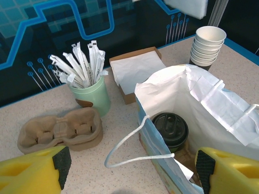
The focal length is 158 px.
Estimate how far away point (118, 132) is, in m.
0.507
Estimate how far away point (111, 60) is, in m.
0.644
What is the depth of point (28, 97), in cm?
62.6
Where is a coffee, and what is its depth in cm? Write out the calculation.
Position in the image: (170, 128)
Opposite edges: (163, 112), (183, 145)
Apparent size = sqrt((183 - 163)**2 + (145 - 112)**2) = 39 px
True size ~ 8.6 cm
Depth = focal length * true size / apparent size = 158 * 8.6 / 39 = 34.8 cm
